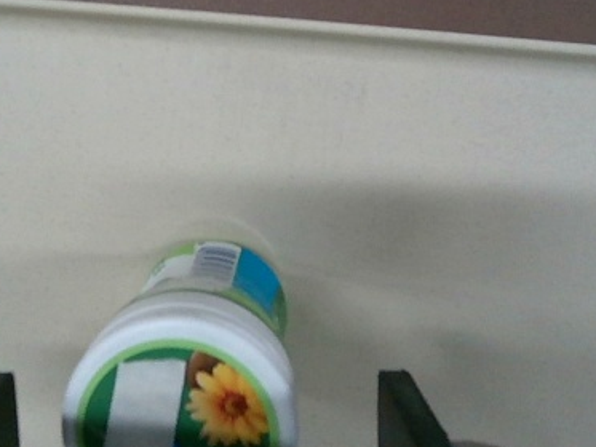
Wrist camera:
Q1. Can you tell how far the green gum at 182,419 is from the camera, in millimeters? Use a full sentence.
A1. From the viewpoint of this photo, the green gum at 182,419 is 145 mm away.

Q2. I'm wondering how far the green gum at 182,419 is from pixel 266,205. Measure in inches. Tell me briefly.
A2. Straight-line distance, pixel 266,205 to the green gum at 182,419: 3.6 in.

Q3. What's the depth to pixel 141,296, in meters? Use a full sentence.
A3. The camera is separated from pixel 141,296 by 0.165 m.

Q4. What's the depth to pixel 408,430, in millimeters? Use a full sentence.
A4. Measured from the camera, pixel 408,430 is 118 mm away.

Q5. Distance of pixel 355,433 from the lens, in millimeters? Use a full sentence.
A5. In this image, the depth of pixel 355,433 is roughly 238 mm.

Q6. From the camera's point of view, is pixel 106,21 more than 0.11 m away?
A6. yep

